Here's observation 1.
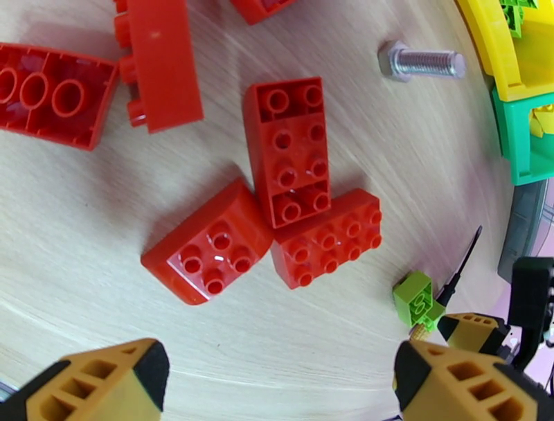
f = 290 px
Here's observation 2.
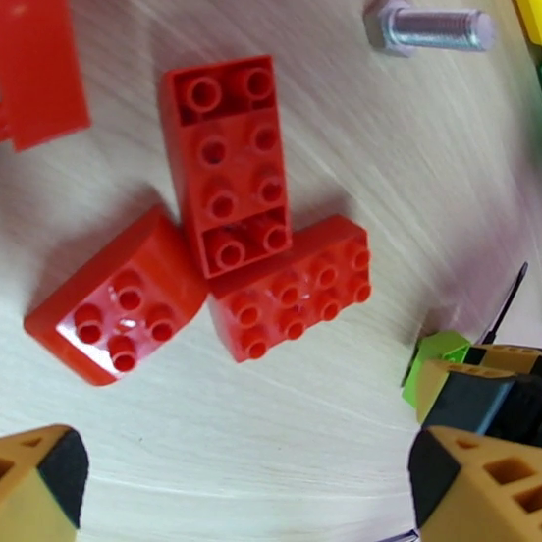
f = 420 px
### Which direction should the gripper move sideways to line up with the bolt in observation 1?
right

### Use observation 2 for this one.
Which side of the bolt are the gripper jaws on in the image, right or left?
left

